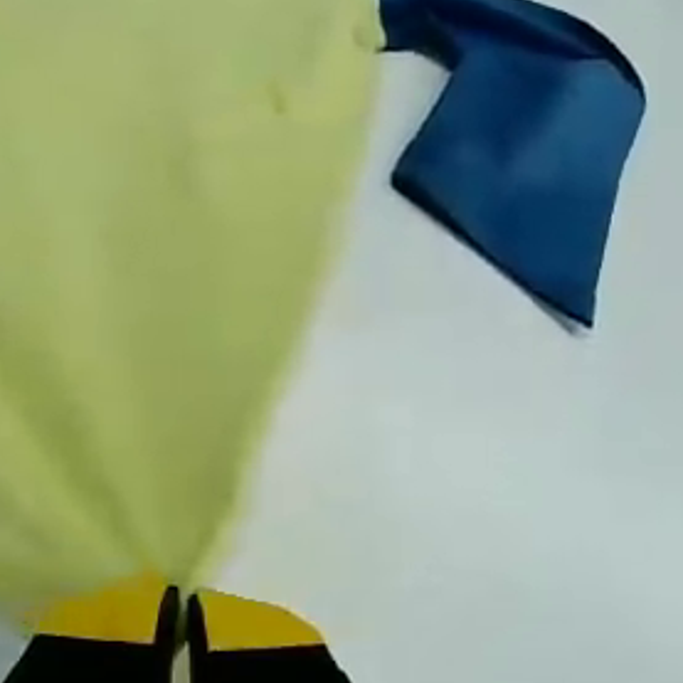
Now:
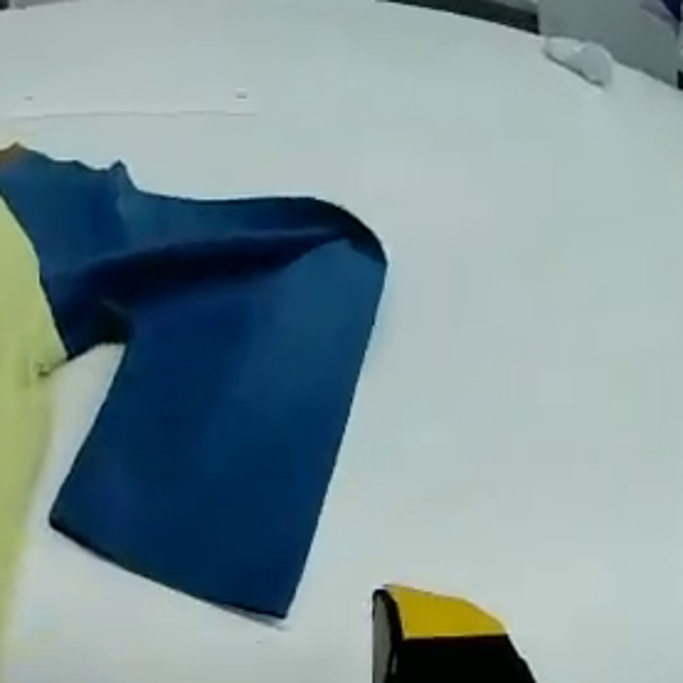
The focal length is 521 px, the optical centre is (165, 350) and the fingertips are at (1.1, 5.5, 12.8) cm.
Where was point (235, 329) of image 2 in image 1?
[546, 84]
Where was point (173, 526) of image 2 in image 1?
[507, 215]
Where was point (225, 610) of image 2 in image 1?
[539, 306]
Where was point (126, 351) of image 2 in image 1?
[452, 62]
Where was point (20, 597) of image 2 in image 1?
[347, 246]
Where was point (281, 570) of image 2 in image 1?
[587, 286]
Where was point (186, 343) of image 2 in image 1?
[509, 76]
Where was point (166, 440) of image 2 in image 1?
[499, 142]
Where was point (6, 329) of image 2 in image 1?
[324, 3]
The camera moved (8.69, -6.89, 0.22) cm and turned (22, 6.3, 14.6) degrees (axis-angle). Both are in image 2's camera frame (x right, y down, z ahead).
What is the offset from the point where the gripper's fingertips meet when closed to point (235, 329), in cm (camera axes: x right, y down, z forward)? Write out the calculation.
In image 1: (546, 84)
Lens distortion: too large to triangulate
Depth ~ 20.0 cm
Right of the camera = (x - centre x) * depth / focal length = (235 - 165) * 20.0 / 521 = 2.7 cm
Down from the camera = (y - centre y) * depth / focal length = (329 - 350) * 20.0 / 521 = -0.8 cm
Offset = (right, down, depth) - fingertips = (2.7, -0.8, 20.0) - (1.1, 5.5, 12.8) = (1.6, -6.3, 7.2) cm
Between the fingers? no
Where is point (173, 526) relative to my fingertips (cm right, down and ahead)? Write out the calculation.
In image 1: (507, 215)
Lens distortion: too large to triangulate
Depth ~ 16.4 cm
Right of the camera ~ 0.3 cm
Down from the camera ~ 5.8 cm
Offset = (right, down, depth) - fingertips = (0.3, 5.8, 16.4) - (1.1, 5.5, 12.8) = (-0.8, 0.3, 3.6) cm
Between the fingers? no
